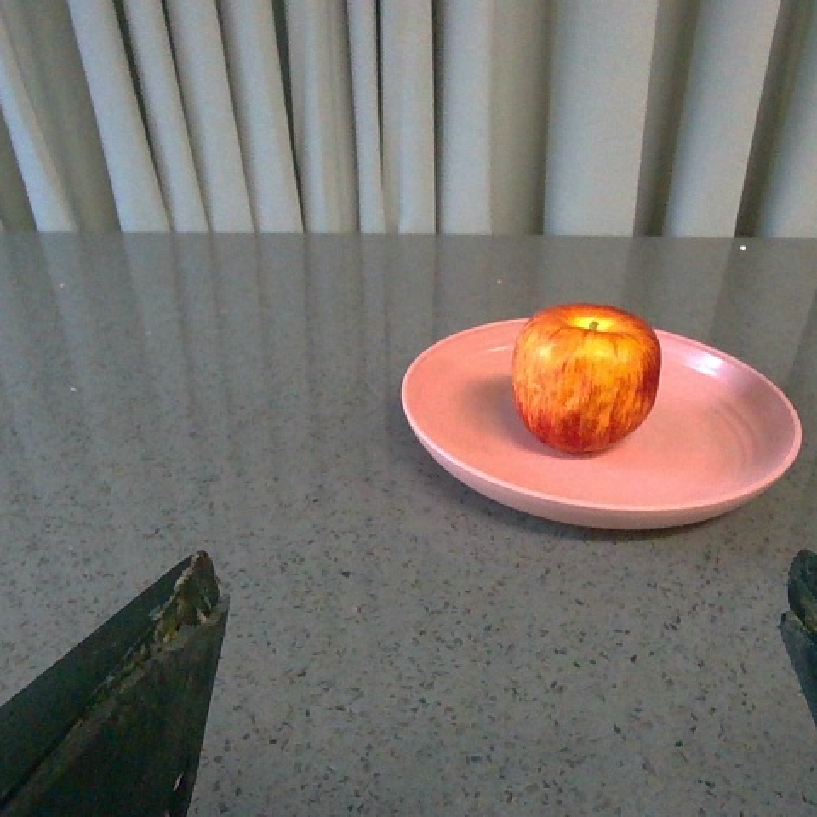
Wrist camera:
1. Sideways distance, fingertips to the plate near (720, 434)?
139 millimetres to the right
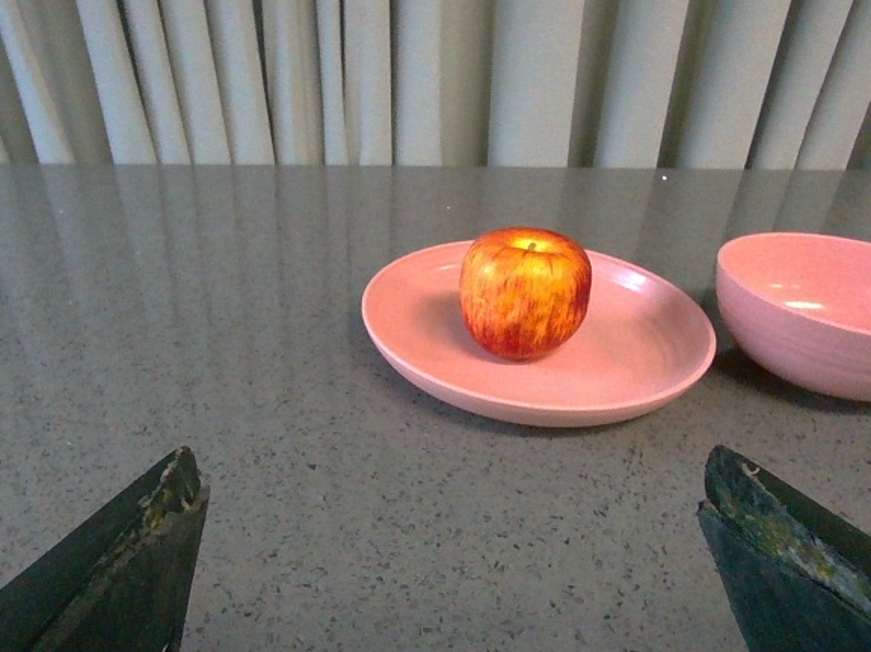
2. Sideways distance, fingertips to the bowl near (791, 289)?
245 millimetres to the right
